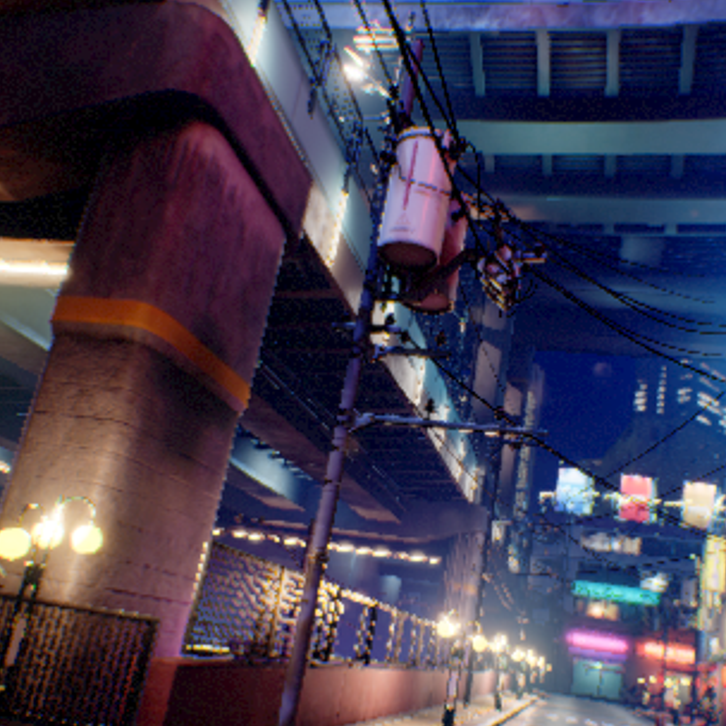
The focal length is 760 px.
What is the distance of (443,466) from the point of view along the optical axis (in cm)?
3444

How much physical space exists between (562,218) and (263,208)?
2859cm

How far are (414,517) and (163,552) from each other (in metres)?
30.5

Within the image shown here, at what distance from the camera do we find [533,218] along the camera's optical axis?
38.8 metres

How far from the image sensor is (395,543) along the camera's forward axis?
4109cm

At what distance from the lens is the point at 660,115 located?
3080 centimetres

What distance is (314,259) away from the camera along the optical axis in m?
17.3

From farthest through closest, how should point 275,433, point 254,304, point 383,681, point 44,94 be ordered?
point 275,433
point 383,681
point 254,304
point 44,94

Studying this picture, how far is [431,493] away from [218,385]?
29.3 m

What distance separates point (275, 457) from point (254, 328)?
24.9 metres

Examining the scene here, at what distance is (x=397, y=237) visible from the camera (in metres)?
9.36

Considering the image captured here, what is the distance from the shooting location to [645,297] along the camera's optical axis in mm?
46332

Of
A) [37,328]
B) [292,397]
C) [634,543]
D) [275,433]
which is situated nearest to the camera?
[37,328]

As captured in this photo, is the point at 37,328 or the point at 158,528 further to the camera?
the point at 37,328

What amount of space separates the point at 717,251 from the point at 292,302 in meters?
32.4

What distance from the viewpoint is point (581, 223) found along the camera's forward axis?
38.3 metres

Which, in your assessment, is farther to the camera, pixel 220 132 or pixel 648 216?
pixel 648 216

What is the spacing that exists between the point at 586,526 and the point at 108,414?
2568 inches

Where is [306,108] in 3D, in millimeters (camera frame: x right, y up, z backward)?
(-1049, 4981, -15756)

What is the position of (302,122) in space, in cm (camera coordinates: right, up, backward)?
(-113, 465, -1558)

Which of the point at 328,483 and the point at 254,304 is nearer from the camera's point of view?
the point at 328,483

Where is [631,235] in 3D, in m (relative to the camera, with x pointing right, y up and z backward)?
(14.65, 6.85, -40.97)

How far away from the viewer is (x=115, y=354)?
9873 millimetres
